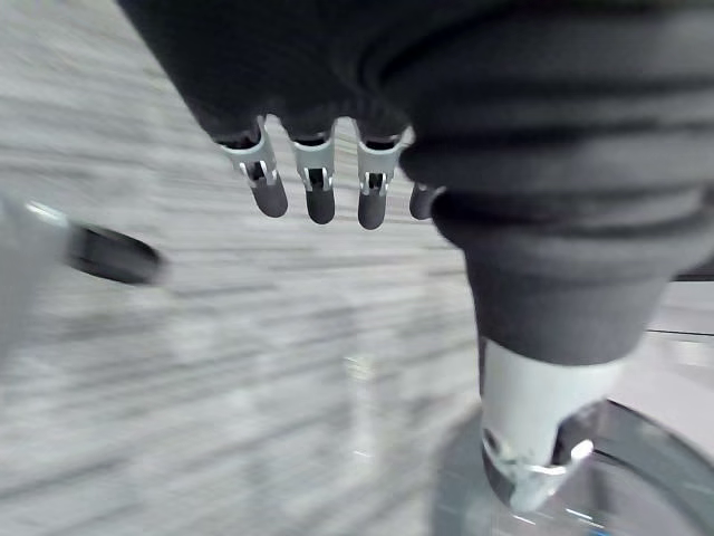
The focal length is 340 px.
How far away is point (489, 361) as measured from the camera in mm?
78

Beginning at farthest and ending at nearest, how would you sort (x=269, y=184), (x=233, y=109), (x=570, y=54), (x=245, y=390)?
(x=245, y=390), (x=269, y=184), (x=233, y=109), (x=570, y=54)

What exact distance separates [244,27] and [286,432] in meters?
0.735

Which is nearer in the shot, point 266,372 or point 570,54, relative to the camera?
point 570,54

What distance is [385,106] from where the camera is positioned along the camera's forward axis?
0.078 meters

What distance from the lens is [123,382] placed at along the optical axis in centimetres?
57.5

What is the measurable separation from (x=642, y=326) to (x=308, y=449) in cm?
75.9

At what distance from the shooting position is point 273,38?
0.069 m

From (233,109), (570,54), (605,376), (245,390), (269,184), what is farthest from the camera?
(245,390)

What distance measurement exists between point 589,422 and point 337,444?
65.0 centimetres

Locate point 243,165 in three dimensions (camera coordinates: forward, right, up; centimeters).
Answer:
(14.5, -5.2, 4.9)

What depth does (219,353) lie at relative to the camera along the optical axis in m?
0.659

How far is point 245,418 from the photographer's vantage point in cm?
65.9

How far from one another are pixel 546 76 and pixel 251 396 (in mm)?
720

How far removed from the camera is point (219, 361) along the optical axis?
0.655 m

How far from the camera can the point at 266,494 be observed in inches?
25.99

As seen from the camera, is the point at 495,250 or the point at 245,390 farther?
the point at 245,390

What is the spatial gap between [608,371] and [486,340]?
0.077ft

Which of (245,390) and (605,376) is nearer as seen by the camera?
(605,376)

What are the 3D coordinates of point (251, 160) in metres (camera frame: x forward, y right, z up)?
(0.141, -0.048, 0.050)

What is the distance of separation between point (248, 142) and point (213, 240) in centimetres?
51.9

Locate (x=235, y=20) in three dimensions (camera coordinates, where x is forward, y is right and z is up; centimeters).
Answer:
(6.6, -2.5, 5.1)

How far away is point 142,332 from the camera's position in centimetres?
59.9
